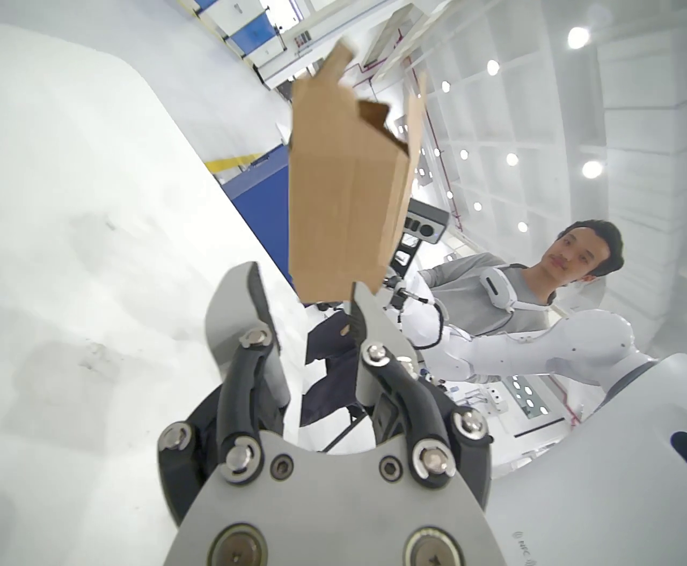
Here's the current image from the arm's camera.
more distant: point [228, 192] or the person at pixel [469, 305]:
point [228, 192]
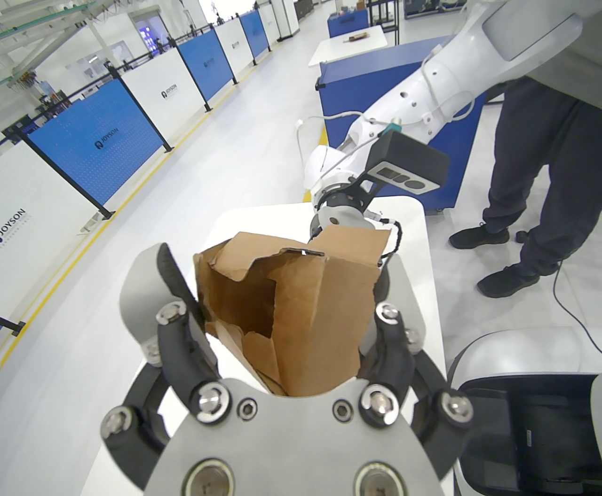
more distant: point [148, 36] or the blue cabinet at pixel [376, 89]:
point [148, 36]
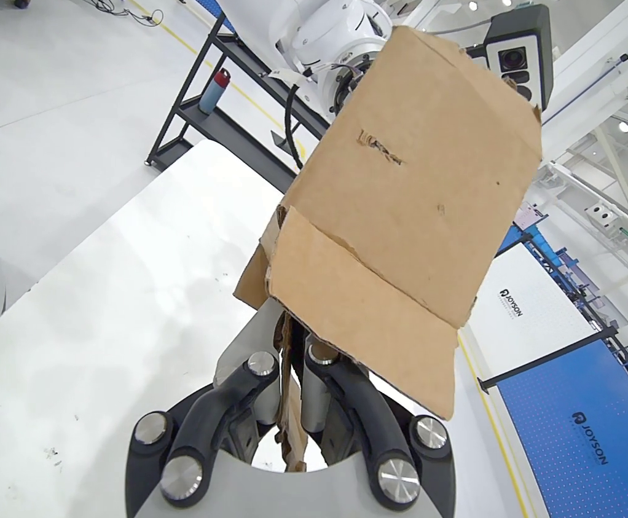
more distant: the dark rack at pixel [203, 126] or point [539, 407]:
point [539, 407]
